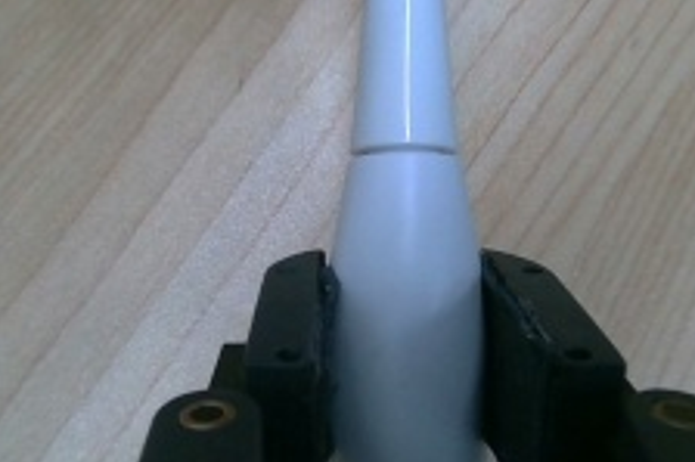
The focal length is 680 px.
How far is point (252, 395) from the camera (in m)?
0.074
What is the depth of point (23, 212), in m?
0.126
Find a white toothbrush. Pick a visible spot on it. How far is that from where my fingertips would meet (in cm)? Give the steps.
Where the fingertips would meet: pixel (392, 281), depth ≈ 11.2 cm
White toothbrush: pixel (404, 317), depth ≈ 9.1 cm
Forward = object depth - fingertip depth = 9.1 - 11.2 = -2.1 cm
Right of the fingertips ≈ 0.0 cm
Down from the fingertips ≈ 0.4 cm
Total distance = √(forward² + right² + down²) = √((-2.1)² + 0.0² + 0.4²) = 2.1 cm
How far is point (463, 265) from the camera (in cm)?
9.4
